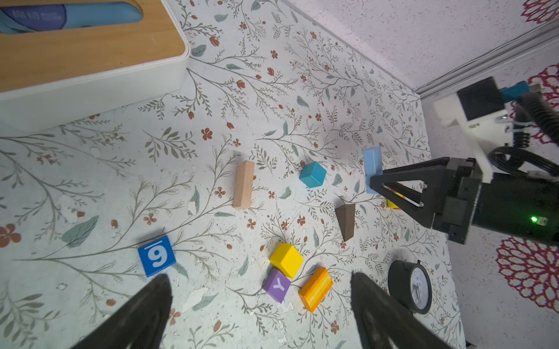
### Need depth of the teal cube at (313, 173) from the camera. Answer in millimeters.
324 millimeters.

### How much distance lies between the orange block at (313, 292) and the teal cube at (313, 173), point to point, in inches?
6.7 inches.

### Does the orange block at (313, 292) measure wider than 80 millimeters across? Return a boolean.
False

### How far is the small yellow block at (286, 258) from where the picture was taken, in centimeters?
26.7 centimeters.

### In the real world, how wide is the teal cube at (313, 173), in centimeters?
4.1 centimeters.

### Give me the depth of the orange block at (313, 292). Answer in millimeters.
295 millimeters.

